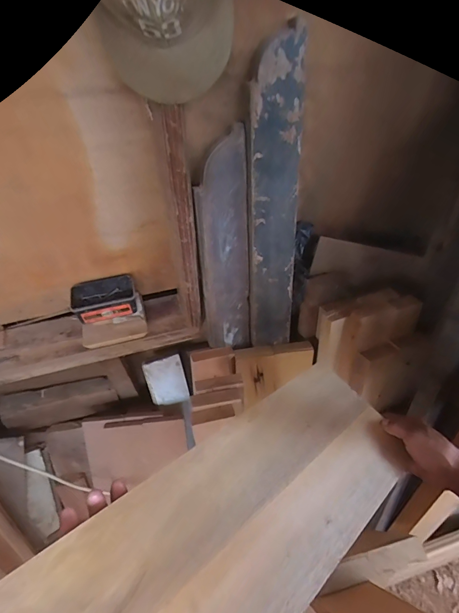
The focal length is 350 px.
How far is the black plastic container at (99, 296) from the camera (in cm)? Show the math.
Endpoints: (70, 307), (136, 294)
Real size ≈ 15.6 cm
Apparent size = √((136 - 70)² + (307 - 294)²) = 67 px
Depth = focal length × real size / apparent size = 350 × 15.6 / 67 = 81.5 cm
